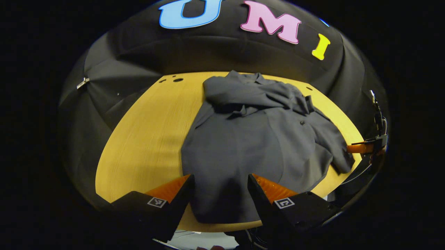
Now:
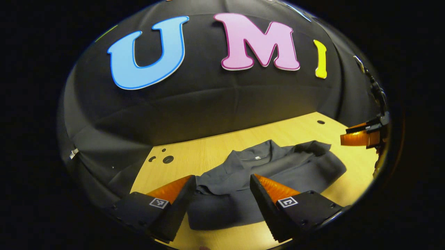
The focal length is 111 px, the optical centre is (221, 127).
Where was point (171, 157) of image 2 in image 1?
[181, 79]
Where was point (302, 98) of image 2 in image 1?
[296, 65]
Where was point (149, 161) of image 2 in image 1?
[159, 82]
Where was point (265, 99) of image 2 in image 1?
[265, 54]
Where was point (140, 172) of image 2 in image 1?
[150, 89]
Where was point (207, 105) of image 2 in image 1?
[222, 47]
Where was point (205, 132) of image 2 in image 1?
[213, 68]
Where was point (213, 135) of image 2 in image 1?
[219, 72]
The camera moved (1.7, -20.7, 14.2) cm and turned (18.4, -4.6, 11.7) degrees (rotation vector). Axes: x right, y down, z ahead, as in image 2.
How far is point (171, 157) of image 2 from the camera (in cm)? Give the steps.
In image 1: (181, 79)
Lens distortion: too large to triangulate
Depth by eye ~ 43.2 cm
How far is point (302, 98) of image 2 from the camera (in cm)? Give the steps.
In image 1: (296, 65)
Lens distortion: too large to triangulate
Depth by eye ~ 45.5 cm
